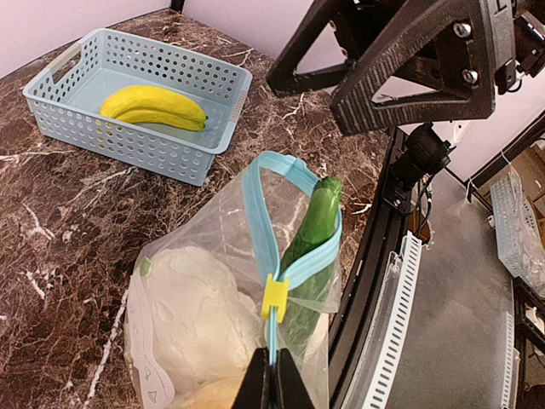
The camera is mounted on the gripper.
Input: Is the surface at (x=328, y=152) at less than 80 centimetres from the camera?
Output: Yes
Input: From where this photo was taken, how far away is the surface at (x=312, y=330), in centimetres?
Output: Estimated at 13.3 centimetres.
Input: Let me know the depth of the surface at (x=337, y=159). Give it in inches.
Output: Somewhere near 21.0 inches.
